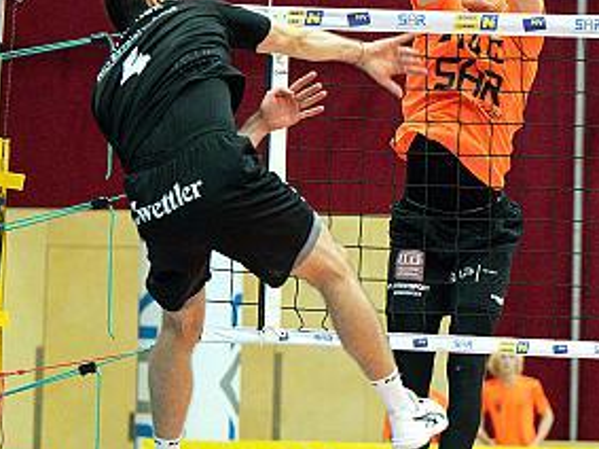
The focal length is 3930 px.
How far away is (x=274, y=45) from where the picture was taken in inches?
554

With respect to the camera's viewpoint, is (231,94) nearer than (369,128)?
Yes

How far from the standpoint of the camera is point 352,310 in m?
14.0

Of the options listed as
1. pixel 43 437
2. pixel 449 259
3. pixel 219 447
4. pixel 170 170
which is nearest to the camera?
pixel 170 170

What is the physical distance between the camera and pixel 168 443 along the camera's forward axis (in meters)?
15.4

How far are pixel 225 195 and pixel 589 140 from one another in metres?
19.9

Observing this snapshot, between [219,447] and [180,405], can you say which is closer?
[180,405]

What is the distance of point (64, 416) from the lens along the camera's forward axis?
110 feet

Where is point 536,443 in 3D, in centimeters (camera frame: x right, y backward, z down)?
(185, -3069, 171)

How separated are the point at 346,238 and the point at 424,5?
1594 cm

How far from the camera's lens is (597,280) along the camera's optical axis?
3260cm

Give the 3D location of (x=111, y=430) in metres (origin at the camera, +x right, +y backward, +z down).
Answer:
(-1.59, -33.32, 1.74)

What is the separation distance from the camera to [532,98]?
32345 mm

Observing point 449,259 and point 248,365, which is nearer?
point 449,259

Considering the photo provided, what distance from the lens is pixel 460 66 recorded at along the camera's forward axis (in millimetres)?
16361

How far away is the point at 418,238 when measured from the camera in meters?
16.0

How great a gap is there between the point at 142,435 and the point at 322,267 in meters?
16.4

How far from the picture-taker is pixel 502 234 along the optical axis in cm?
1609

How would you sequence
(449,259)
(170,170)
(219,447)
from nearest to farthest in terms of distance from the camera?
(170,170)
(449,259)
(219,447)

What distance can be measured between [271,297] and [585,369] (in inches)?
612

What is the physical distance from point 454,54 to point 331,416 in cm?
1659

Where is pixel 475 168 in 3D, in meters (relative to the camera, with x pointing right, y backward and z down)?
(0.72, -16.05, -0.23)

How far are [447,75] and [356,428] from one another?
655 inches
